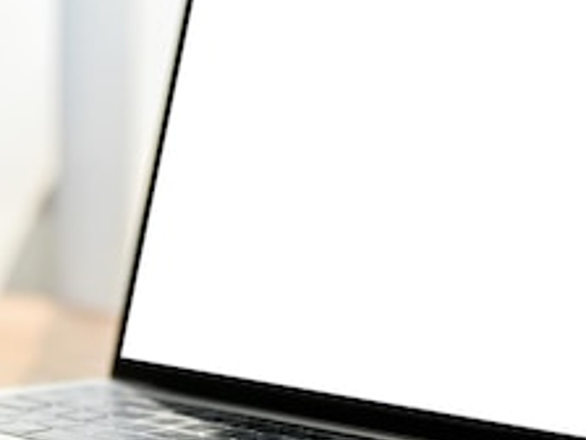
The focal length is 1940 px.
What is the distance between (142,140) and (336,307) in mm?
673

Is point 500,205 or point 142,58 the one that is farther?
point 142,58

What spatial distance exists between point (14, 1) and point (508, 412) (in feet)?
3.31

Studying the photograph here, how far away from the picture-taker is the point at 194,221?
1.13 meters

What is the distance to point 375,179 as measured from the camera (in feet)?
3.41

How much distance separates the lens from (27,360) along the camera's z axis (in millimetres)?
1422

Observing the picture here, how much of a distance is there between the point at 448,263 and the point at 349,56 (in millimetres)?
145

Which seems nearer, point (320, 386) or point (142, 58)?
point (320, 386)

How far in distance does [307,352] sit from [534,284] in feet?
0.47

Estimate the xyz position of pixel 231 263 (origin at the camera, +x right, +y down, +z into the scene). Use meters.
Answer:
(-0.03, 0.02, 1.10)

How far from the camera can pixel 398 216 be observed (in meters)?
1.02

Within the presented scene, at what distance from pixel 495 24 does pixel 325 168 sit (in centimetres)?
13

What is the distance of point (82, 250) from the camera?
1.73m

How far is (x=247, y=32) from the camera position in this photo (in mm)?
1138

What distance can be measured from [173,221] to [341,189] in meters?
0.13

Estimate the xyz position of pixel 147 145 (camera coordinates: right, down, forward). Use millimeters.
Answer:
(-126, -65, 1681)

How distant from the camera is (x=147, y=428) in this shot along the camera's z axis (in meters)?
1.00

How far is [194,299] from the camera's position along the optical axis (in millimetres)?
1110

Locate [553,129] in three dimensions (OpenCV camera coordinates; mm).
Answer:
(128, -45, 974)

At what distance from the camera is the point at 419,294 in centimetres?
100

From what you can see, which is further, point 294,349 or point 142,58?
point 142,58
